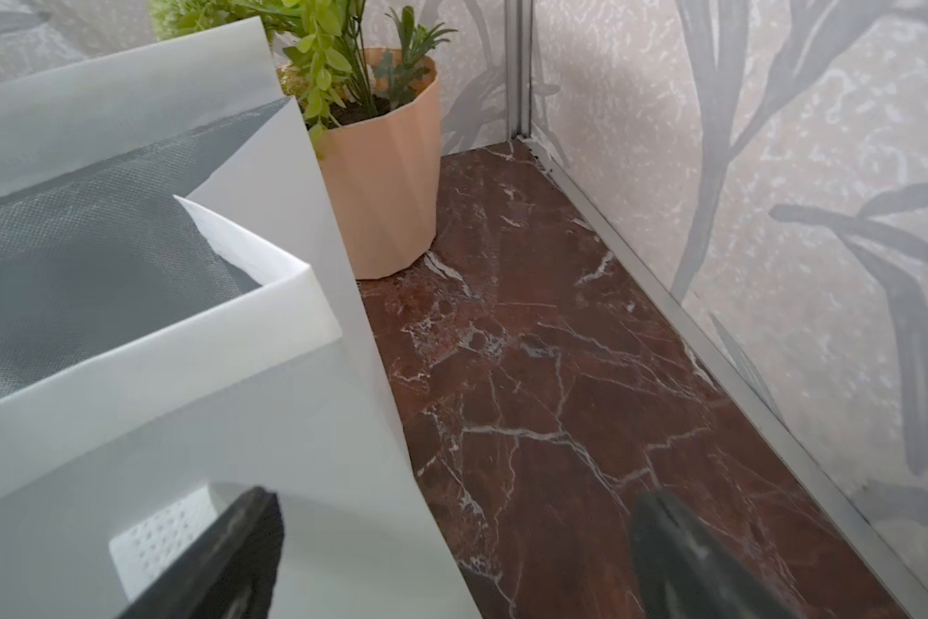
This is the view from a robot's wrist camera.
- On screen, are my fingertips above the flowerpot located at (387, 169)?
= no
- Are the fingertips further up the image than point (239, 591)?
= yes
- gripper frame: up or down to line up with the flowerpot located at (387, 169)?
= down
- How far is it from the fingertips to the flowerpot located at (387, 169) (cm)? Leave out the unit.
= 35.2
